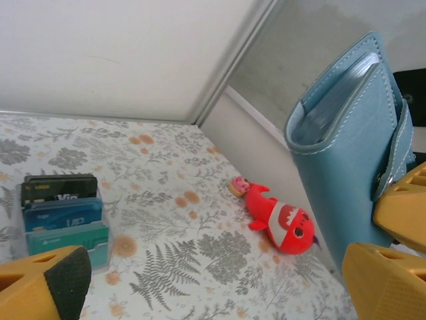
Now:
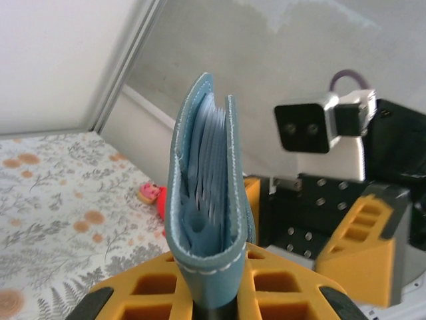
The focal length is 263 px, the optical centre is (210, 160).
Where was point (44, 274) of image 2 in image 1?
[152, 232]
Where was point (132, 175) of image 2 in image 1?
[225, 168]
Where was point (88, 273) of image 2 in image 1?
[183, 242]
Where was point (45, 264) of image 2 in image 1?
[152, 224]
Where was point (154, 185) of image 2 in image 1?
[245, 179]
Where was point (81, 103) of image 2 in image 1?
[189, 99]
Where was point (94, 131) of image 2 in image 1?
[196, 125]
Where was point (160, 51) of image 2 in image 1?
[266, 55]
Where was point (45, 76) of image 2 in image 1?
[167, 72]
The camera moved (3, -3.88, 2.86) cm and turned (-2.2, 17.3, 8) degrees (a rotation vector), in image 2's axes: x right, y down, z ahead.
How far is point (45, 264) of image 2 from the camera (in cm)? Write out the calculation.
Match in image 1: (152, 224)
Lens distortion: small
Corrected for the turn = (152, 224) rotated by (2.2, -17.3, -8) degrees = (72, 234)
Disparity in y = 234 - 264 = -30 px
Pixels from centre = 234 - 160 = 74 px
Depth = (focal length · move down - pixels from centre · move ahead) / disparity = (263 · (-3.88) - 74 · 2.86) / (-30) = (-1020.44 - 211.64) / (-30) = -1232.08 / (-30) = 41.1 cm
